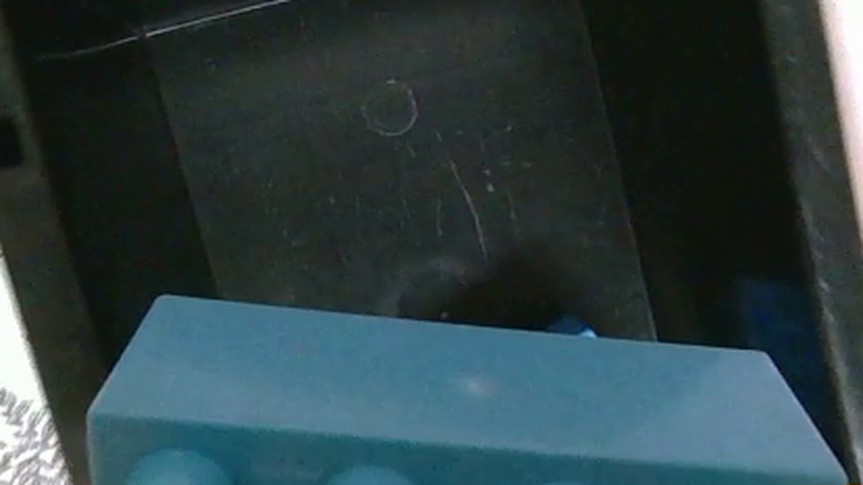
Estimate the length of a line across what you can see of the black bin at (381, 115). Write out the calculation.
Real span: about 11.7 cm
Edge pixels: (10, 272), (834, 98)
Span in the image = sqrt((834 - 10)^2 + (272 - 98)^2) = 842 px
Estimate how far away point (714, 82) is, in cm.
13.2
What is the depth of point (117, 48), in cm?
15.6
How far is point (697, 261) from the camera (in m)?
0.157
